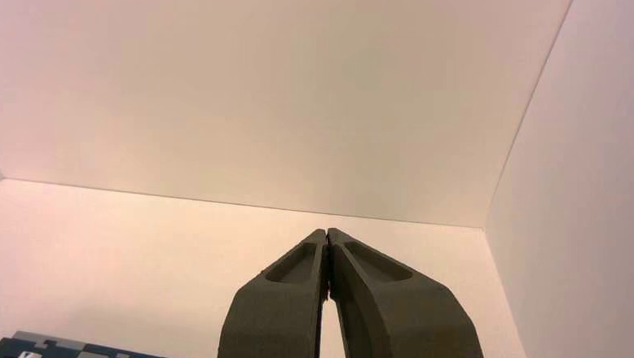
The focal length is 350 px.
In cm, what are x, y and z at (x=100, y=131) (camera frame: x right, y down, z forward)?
(-44.7, -9.9, 70.0)

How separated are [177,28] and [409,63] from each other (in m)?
0.384

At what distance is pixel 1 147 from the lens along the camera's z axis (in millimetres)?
762

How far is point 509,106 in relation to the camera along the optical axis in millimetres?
583

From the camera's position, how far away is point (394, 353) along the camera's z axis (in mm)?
69

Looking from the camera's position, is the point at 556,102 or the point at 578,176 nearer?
the point at 578,176

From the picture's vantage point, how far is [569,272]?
0.466 meters

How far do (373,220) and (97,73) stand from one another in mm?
610

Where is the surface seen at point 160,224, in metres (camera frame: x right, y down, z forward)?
(-0.325, 0.096, 0.712)

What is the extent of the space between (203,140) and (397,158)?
377 millimetres

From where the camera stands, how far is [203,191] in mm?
755

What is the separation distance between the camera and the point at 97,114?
67.7cm

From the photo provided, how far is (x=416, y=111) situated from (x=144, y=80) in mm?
491

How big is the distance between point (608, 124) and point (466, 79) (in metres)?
0.204

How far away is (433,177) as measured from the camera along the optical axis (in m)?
0.669

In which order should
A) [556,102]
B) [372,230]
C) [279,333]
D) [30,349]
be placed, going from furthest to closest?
[372,230], [556,102], [30,349], [279,333]

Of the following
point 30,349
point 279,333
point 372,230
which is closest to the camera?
point 279,333

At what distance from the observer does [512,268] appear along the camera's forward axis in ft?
1.977

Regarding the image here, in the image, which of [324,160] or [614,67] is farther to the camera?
[324,160]

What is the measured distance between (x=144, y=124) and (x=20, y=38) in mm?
254

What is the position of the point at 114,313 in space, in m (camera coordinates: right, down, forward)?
(-0.329, 0.220, 0.551)

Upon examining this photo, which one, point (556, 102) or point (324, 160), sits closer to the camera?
point (556, 102)

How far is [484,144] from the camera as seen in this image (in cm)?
62.2
